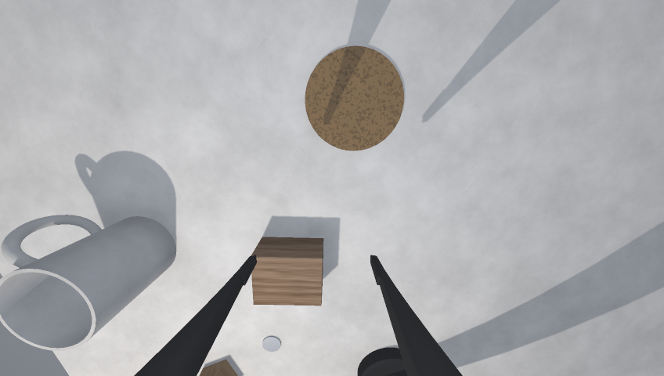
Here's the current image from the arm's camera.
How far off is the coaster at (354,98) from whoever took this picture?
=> 25.4cm
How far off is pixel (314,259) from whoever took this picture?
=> 25.4cm
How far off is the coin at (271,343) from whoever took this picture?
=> 33.7cm
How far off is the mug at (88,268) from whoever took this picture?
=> 20.4cm
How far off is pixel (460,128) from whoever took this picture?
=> 26.7cm
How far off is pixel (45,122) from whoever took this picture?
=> 26.2cm
